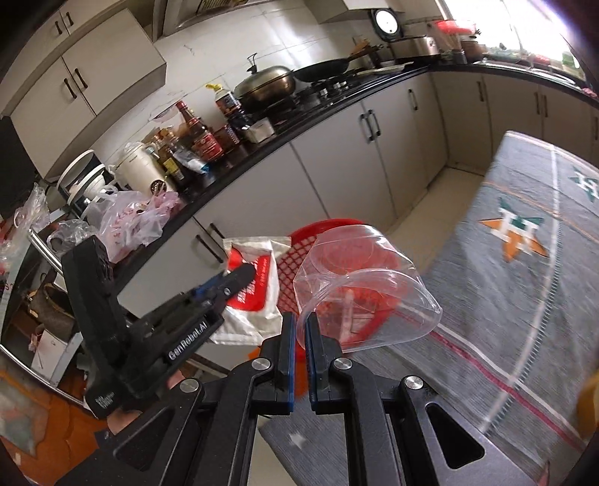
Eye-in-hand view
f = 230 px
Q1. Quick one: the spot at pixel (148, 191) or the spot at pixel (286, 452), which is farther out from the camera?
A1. The spot at pixel (148, 191).

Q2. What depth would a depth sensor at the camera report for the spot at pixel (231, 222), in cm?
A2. 70.6 centimetres.

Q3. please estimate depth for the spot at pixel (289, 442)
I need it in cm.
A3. 16.1 centimetres.

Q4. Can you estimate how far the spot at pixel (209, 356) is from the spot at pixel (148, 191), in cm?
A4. 72.3 centimetres.

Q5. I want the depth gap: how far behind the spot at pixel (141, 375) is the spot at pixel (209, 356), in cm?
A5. 78.7 centimetres.

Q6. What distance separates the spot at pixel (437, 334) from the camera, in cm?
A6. 16.8 centimetres.

